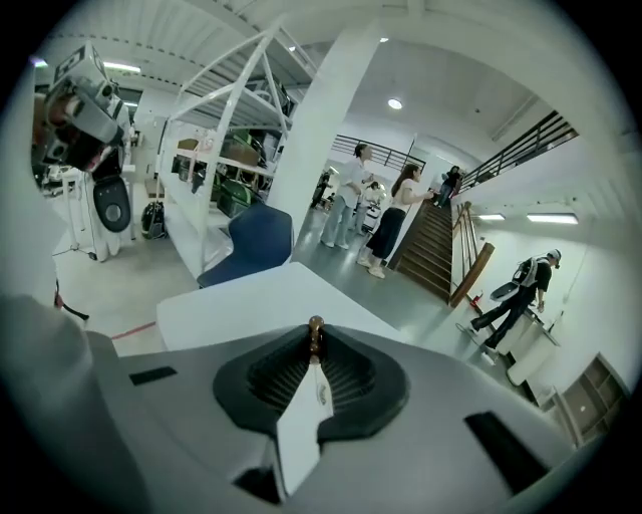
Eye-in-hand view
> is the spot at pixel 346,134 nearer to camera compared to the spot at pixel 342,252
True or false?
False.
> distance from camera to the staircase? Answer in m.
About 3.18 m.
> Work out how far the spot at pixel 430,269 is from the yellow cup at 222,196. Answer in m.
This image doesn't seem to have a yellow cup in it.
